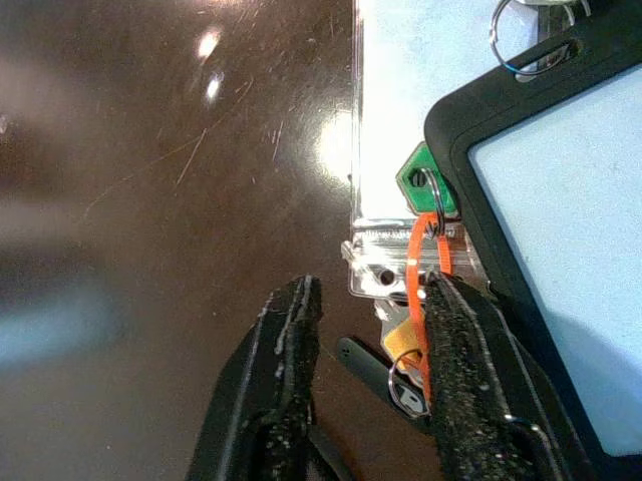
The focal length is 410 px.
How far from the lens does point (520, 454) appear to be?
2.44 inches

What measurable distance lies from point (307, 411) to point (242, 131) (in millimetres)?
134

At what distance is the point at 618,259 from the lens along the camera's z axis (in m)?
0.088

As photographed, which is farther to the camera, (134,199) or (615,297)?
(134,199)

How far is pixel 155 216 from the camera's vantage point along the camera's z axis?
21.2 centimetres

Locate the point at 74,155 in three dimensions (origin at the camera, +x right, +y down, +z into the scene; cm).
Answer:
(-15.6, -5.2, 25.4)

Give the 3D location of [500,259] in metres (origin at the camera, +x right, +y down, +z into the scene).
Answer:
(0.043, 0.005, 0.098)

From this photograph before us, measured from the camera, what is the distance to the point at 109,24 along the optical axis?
0.764ft

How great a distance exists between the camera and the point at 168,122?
0.206m

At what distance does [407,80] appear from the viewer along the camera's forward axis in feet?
0.409

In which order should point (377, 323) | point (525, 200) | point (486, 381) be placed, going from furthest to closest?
point (377, 323), point (525, 200), point (486, 381)

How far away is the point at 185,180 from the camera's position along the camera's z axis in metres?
0.199

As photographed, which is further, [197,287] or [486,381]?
[197,287]

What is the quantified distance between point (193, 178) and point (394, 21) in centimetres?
11.6

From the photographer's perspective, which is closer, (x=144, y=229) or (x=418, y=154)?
(x=418, y=154)

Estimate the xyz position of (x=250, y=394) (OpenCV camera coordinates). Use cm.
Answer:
(-1.3, 2.7, 7.0)

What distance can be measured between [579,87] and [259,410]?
0.093 m

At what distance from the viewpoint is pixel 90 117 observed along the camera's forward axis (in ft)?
0.804

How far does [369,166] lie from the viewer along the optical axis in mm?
133

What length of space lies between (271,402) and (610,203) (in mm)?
82

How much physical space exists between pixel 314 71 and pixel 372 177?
0.053 meters

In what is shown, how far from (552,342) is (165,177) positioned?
18.4 centimetres

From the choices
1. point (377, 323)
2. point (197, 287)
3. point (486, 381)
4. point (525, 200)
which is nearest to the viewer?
point (486, 381)
